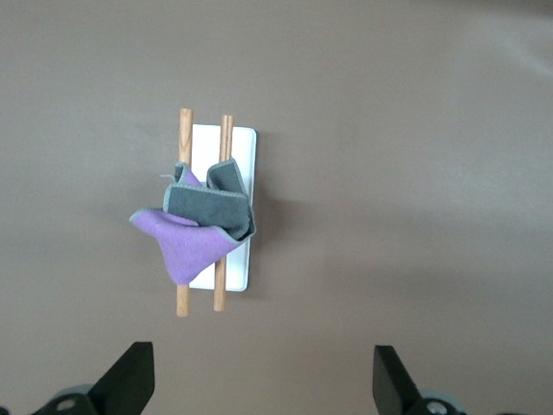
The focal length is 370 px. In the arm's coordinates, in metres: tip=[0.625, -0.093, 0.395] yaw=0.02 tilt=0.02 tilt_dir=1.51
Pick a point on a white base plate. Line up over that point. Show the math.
White base plate: pixel (206, 135)
Spot straight below the gripper: (281, 248)
Offset right in the picture ~ -0.104 m
Offset up in the picture ~ 0.167 m
Picture right, in the arm's axes = (cos(yaw), sin(yaw)) = (cos(0.02), sin(0.02)) = (1.000, 0.020)
Picture up, in the arm's axes = (-sin(yaw), cos(yaw)) = (-0.020, 1.000)
Move = offset right * picture right + offset up * picture up = -0.104 * (1.000, 0.020) + 0.167 * (-0.020, 1.000) = (-0.107, 0.165) m
Target = tip + move = (0.625, -0.093) + (-0.107, 0.165) = (0.518, 0.072) m
Distance to move = sqrt((-0.107)**2 + 0.165**2) = 0.197 m
Lined up to begin with (within 0.02 m)? 0.197 >= 0.02, so no
